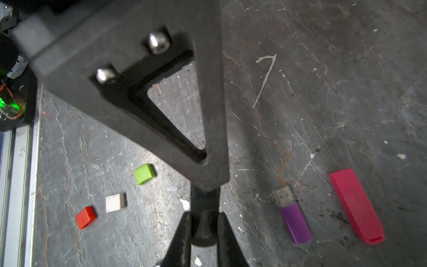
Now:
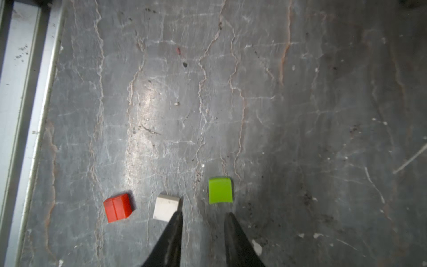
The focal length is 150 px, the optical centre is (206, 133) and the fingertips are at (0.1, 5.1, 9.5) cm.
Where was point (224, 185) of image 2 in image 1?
[143, 168]
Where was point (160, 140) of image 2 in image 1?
[103, 161]
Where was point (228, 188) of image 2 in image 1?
[146, 170]
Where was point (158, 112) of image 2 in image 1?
[98, 146]
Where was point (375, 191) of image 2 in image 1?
[247, 124]
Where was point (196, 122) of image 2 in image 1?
[120, 140]
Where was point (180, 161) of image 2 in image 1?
[117, 169]
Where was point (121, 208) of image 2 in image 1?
[86, 215]
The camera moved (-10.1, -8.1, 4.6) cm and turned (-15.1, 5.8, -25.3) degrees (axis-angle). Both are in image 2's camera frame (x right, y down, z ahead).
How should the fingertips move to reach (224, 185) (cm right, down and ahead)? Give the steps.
Match in image 1: (143, 168)
Lens distortion: small
Without the rotation = (143, 168) rotated by (15.1, -5.8, 25.3) degrees = (124, 95)
Disparity in x = 124 − 224 = -100 px
Pixels from centre = 124 − 206 = -82 px
Depth = (focal length × move right − pixels from centre × move ahead) / disparity = (150 × (-10.1) − (-82) × 4.6) / (-100) = (-1515 − (-377.2)) / (-100) = -1137.8 / (-100) = 11.4 cm
Right of the camera ≈ 1.4 cm
Down from the camera ≈ 3.6 cm
Offset = (right, down, depth) − fingertips = (1.4, 3.6, 11.4) − (0.1, 5.1, 9.5) = (1.3, -1.5, 1.9) cm
Between the fingers? no
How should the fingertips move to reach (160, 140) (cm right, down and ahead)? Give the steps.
Match in image 1: (103, 161)
Lens distortion: small
Without the rotation = (103, 161) rotated by (15.1, -5.8, 25.3) degrees = (83, 68)
Disparity in x = 83 − 160 = -77 px
Pixels from centre = 83 − 206 = -123 px
Depth = (focal length × move right − pixels from centre × move ahead) / disparity = (150 × (-10.1) − (-123) × 4.6) / (-77) = (-1515 − (-565.8)) / (-77) = -949.2 / (-77) = 12.3 cm
Right of the camera = (x − centre x) × depth / focal length = (160 − 206) × 12.3 / 150 = -3.8 cm
Down from the camera = (y − centre y) × depth / focal length = (140 − 133) × 12.3 / 150 = 0.6 cm
Offset = (right, down, depth) − fingertips = (-3.8, 0.6, 12.3) − (0.1, 5.1, 9.5) = (-3.9, -4.5, 2.8) cm
Between the fingers? no
